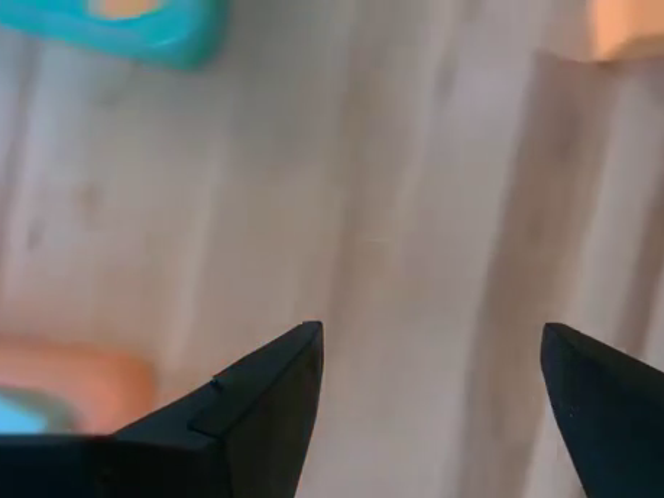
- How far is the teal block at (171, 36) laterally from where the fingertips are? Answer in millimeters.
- 91 millimeters to the left
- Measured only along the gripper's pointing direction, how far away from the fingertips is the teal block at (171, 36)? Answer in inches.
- 3 inches
